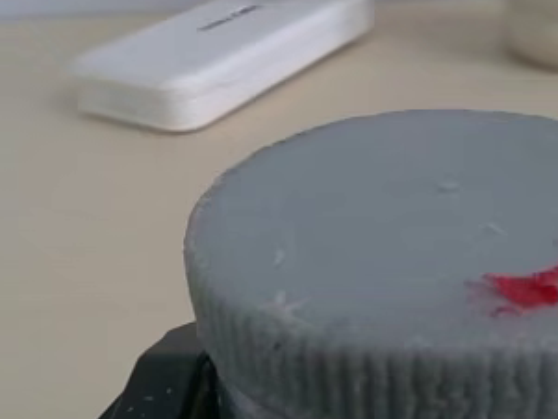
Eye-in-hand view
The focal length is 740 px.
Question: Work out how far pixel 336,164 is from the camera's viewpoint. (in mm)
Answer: I'd estimate 78 mm.

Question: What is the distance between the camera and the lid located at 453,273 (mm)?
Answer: Its depth is about 58 mm.

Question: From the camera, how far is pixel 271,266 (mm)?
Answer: Its depth is about 62 mm.

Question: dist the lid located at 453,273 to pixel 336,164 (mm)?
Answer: Around 23 mm, point to point.

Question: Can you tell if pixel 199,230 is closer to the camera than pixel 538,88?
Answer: Yes.

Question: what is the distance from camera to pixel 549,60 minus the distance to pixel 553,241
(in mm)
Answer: I'd say 373 mm.

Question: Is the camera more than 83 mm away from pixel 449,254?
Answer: No.

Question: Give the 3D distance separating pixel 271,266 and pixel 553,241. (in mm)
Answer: Estimated: 24 mm.

